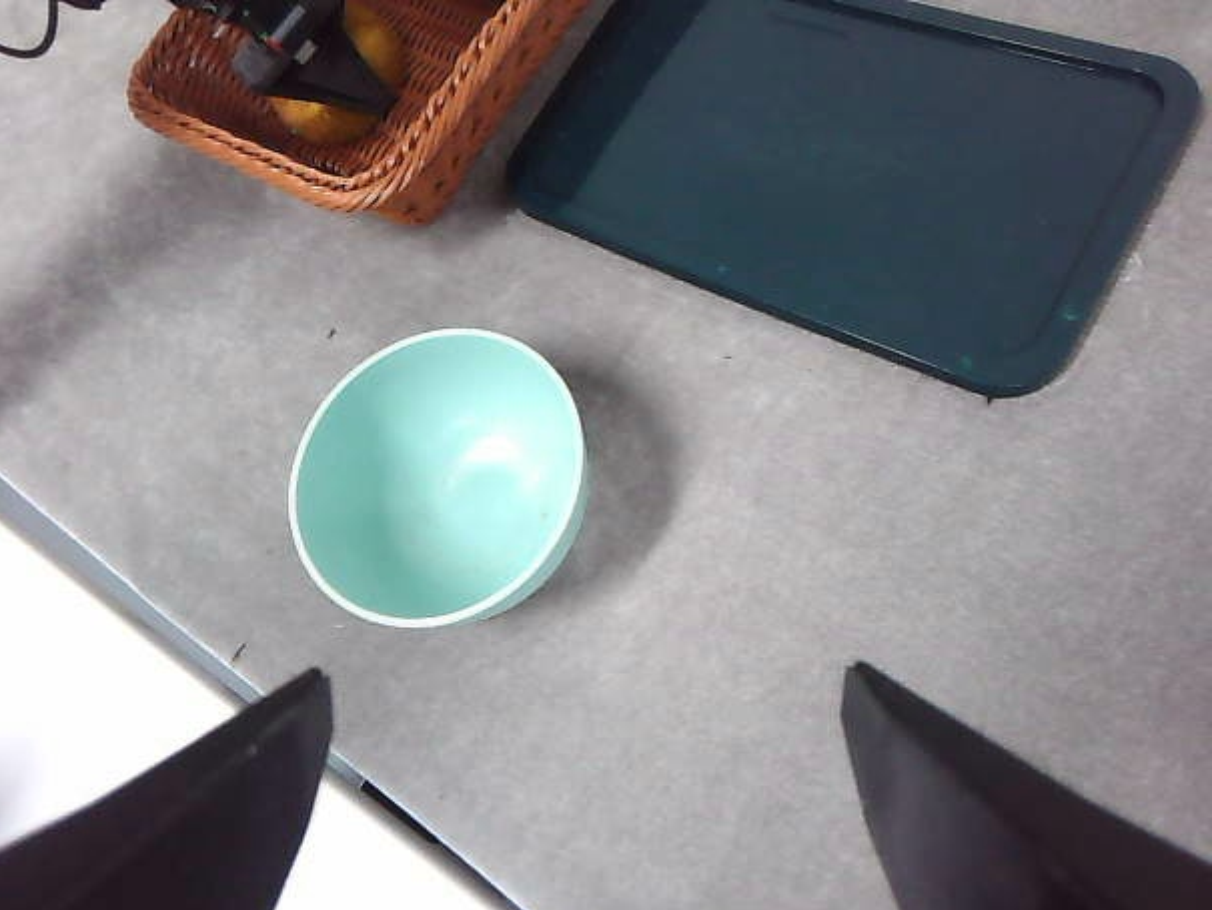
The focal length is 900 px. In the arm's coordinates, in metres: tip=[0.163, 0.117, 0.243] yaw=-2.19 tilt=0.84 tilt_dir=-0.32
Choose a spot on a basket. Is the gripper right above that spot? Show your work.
Basket: pixel (455, 141)
Going straight down, the gripper lands at: (782, 814)
Offset right in the picture: about -0.121 m
Offset up in the picture: about 0.290 m
Picture right, in the arm's axes = (cos(yaw), sin(yaw)) = (cos(-2.19), sin(-2.19)) = (-0.580, -0.814)
Picture up, in the arm's axes = (-sin(yaw), cos(yaw)) = (0.814, -0.580)
Move = offset right * picture right + offset up * picture up = -0.121 * (-0.580, -0.814) + 0.290 * (0.814, -0.580) = (0.306, -0.070) m
Target = tip + move = (0.163, 0.117) + (0.306, -0.070) = (0.469, 0.047) m
Distance to move = sqrt(0.306^2 + (-0.070)^2) = 0.314 m
Lined up (within 0.02 m)? 0.314 >= 0.02, so no
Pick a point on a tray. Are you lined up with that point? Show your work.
Tray: pixel (870, 173)
Going straight down, the gripper lands at: (782, 814)
Offset right in the picture: about 0.059 m
Offset up in the picture: about 0.258 m
Picture right, in the arm's axes = (cos(yaw), sin(yaw)) = (cos(-2.19), sin(-2.19)) = (-0.580, -0.814)
Picture up, in the arm's axes = (-sin(yaw), cos(yaw)) = (0.814, -0.580)
Move = offset right * picture right + offset up * picture up = 0.059 * (-0.580, -0.814) + 0.258 * (0.814, -0.580) = (0.176, -0.198) m
Target = tip + move = (0.163, 0.117) + (0.176, -0.198) = (0.339, -0.081) m
Distance to move = sqrt(0.176^2 + (-0.198)^2) = 0.265 m
Lined up (within 0.02 m)? 0.265 >= 0.02, so no
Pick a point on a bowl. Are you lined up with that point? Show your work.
Bowl: pixel (441, 476)
Going straight down, the gripper lands at: (782, 814)
Offset right in the picture: about -0.132 m
Offset up in the picture: about 0.138 m
Picture right, in the arm's axes = (cos(yaw), sin(yaw)) = (cos(-2.19), sin(-2.19)) = (-0.580, -0.814)
Picture up, in the arm's axes = (-sin(yaw), cos(yaw)) = (0.814, -0.580)
Move = offset right * picture right + offset up * picture up = -0.132 * (-0.580, -0.814) + 0.138 * (0.814, -0.580) = (0.189, 0.027) m
Target = tip + move = (0.163, 0.117) + (0.189, 0.027) = (0.352, 0.144) m
Distance to move = sqrt(0.189^2 + 0.027^2) = 0.191 m
Lined up (within 0.02 m)? 0.191 >= 0.02, so no
